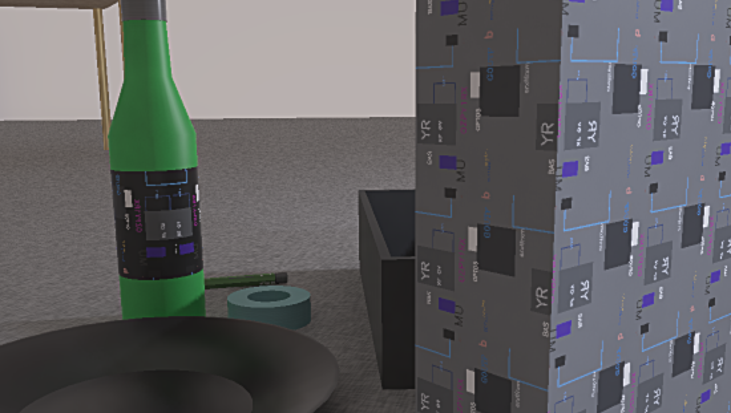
Q1. Compute the depth of the bottle at <154, 174> in camera coordinates.
A1. about 19.9 in

Q2. Checking: how far is pixel <476, 348> from my camera right now?
A2. about 10.2 in

Q3. How far does the camera sit from the pencil at <246, 280>?
A3. about 25.6 in

Q4. Please report the distance between the lens and the plate at <116, 399>.
A4. about 15.8 in

Q5. depth from camera for pixel <170, 388>
A5. about 16.3 in

